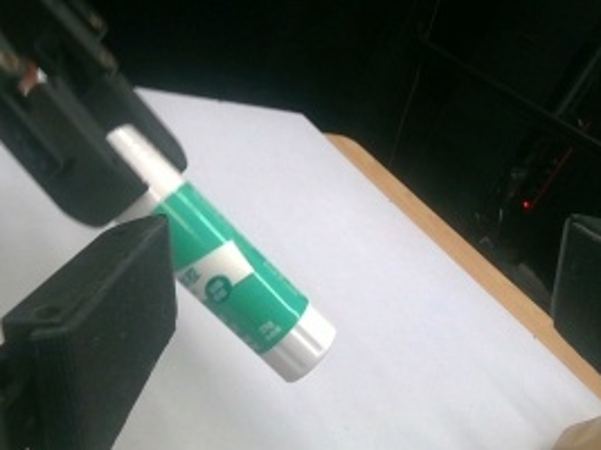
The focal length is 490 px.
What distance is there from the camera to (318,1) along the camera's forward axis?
1.253 meters

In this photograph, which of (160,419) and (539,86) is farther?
(539,86)

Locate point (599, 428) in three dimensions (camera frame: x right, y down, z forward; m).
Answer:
(0.161, 0.109, 0.260)

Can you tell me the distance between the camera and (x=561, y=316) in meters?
0.093

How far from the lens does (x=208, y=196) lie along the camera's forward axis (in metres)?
0.391

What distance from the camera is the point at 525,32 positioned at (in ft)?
4.252

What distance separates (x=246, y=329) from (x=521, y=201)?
199.3 cm

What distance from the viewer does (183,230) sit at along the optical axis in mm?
147

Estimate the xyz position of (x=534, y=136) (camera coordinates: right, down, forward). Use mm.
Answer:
(900, -342, 1838)

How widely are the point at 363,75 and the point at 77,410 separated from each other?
1.462 meters

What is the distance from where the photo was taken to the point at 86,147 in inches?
5.27

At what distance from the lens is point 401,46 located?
134.1cm

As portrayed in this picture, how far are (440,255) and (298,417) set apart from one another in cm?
26.1

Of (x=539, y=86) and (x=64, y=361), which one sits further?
(x=539, y=86)

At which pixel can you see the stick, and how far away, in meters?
(230,275), 0.152 meters

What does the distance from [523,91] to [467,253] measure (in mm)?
1066

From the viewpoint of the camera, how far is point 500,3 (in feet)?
3.946

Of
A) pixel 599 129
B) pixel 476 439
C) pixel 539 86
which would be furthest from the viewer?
pixel 599 129
